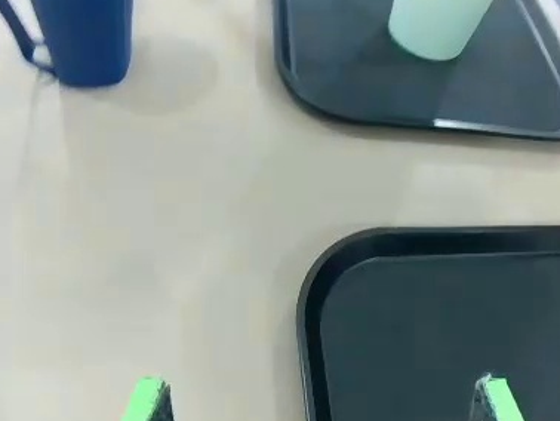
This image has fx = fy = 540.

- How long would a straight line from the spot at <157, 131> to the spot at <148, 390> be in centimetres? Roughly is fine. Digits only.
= 24
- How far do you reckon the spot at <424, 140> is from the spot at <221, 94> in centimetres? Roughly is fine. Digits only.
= 14
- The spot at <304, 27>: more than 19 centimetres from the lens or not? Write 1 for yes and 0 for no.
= 1
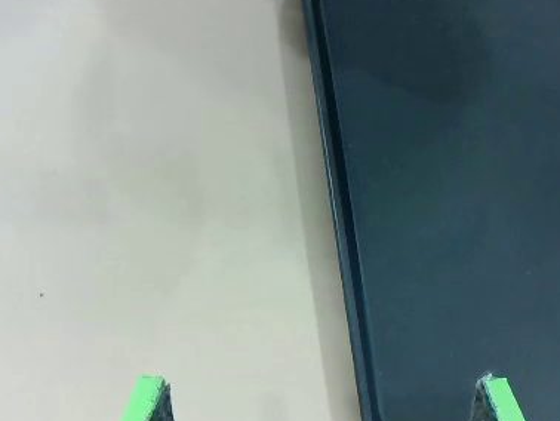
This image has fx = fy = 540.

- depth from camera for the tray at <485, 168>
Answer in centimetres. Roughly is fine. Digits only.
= 31
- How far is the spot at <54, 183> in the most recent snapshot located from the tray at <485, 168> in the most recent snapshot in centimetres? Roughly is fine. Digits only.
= 25
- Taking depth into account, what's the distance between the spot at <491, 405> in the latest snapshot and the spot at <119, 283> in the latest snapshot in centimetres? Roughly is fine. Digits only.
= 20
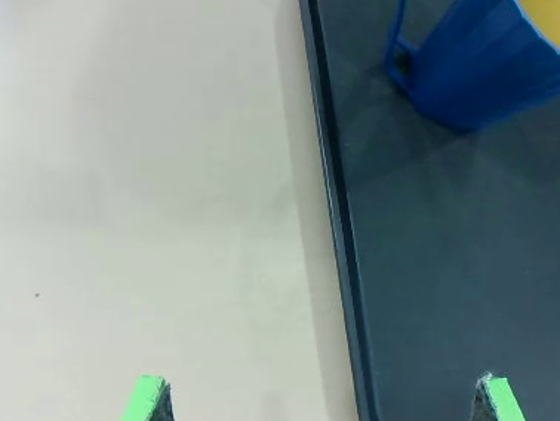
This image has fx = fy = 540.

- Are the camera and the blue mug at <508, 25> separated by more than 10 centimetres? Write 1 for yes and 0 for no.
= 1
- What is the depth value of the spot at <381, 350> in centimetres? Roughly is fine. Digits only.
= 28
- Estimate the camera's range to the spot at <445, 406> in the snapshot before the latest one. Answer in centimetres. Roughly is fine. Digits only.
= 28
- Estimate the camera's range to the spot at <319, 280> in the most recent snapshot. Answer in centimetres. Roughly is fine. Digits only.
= 28
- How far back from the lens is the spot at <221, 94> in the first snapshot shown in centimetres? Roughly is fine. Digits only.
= 36
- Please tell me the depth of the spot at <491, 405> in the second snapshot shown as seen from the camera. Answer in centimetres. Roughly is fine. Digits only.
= 11
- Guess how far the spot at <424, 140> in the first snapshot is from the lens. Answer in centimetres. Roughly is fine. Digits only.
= 36
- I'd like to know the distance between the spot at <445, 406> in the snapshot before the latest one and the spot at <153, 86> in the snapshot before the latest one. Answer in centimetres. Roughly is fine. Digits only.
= 24
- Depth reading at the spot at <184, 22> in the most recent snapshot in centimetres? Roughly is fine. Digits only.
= 29
